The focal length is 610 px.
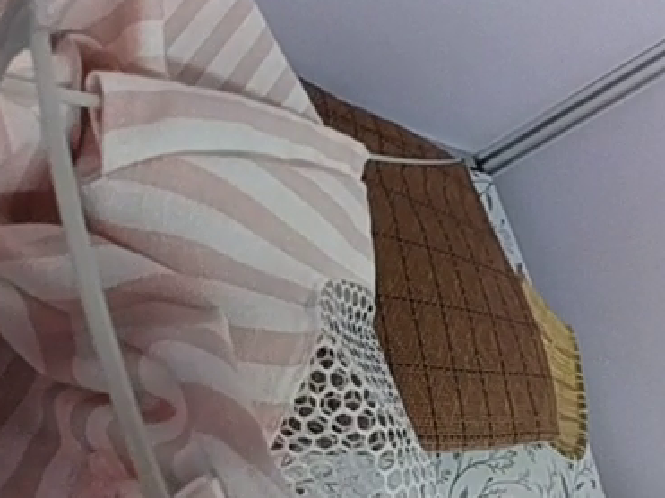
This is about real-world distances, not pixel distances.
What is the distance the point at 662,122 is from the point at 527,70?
8.04 inches

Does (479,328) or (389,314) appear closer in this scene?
(389,314)

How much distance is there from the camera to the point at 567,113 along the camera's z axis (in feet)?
2.51

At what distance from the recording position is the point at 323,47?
531 millimetres

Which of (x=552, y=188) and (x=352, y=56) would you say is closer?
(x=352, y=56)

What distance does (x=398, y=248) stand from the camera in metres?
0.50

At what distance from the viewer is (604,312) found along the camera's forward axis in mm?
728

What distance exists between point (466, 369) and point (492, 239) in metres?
0.19

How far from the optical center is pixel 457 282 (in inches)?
20.84

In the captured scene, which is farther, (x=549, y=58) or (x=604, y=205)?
(x=604, y=205)

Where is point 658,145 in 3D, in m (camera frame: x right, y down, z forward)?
(0.415, -0.130, 0.695)

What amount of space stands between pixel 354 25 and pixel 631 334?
0.51m

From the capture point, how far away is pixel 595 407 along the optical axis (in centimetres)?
72.0

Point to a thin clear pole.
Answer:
[99, 325]

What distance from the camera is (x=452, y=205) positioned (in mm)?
616

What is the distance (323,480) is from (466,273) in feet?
0.82

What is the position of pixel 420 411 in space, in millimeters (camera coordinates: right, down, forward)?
(63, 118, 429)

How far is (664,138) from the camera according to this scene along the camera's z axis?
69.1cm
